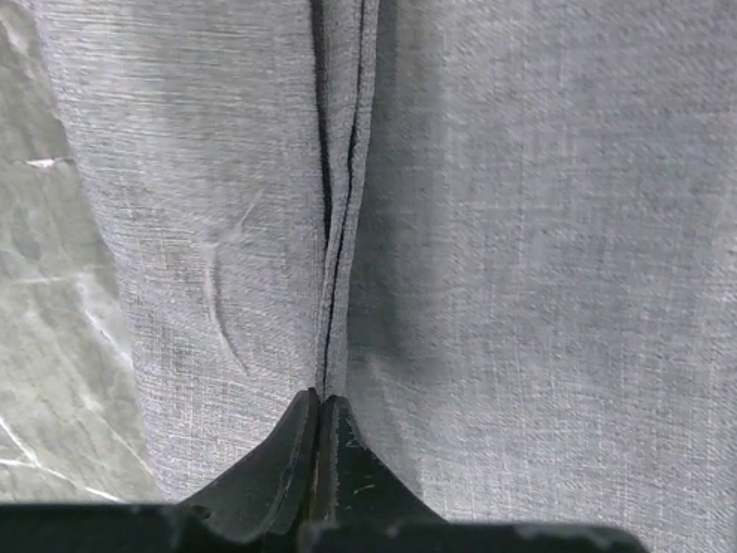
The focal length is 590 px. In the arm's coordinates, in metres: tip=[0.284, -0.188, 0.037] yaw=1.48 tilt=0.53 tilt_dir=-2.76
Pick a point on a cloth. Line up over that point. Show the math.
Cloth: at (539, 158)
Where the gripper would land: (346, 378)
Gap right in the image ≈ 0.045 m
Gap up in the image ≈ 0.061 m
Image right, in the arm's axes = (cos(yaw), sin(yaw)) = (cos(1.48), sin(1.48)) = (0.091, 0.996)
Image up, in the arm's axes = (-sin(yaw), cos(yaw)) = (-0.996, 0.091)
Move = gap right × image right + gap up × image up = 0.045 × (0.091, 0.996) + 0.061 × (-0.996, 0.091) = (-0.057, 0.050) m
Goal = tip + move = (0.284, -0.188) + (-0.057, 0.050) = (0.227, -0.138) m
Distance to move = √((-0.057)² + 0.050²) = 0.076 m
Lined up before moving (within 0.02 m)? 0.076 ≥ 0.02, so no
